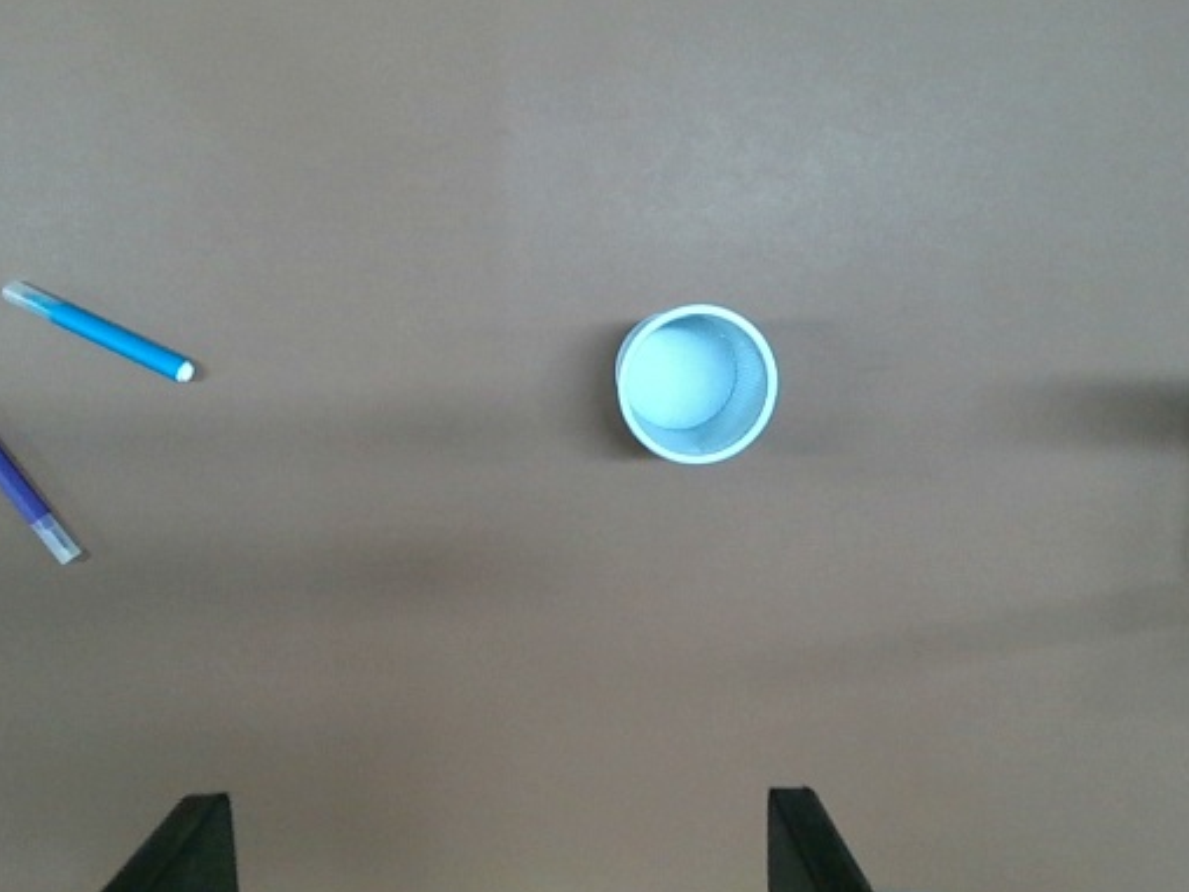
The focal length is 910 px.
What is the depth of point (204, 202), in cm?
59.2
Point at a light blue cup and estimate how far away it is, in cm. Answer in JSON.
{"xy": [693, 368], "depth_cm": 59.8}
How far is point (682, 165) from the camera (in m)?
0.578
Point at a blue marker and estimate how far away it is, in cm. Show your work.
Location: (24, 296)
Opposite edges: (4, 286), (193, 375)
Span in the image = sqrt((193 - 4)^2 + (375 - 286)^2) = 209 px
Actual span ≈ 14.1 cm
Depth = focal length * actual span / span in the image = 910 * 14.1 / 209 = 61.4 cm
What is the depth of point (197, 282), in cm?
60.3
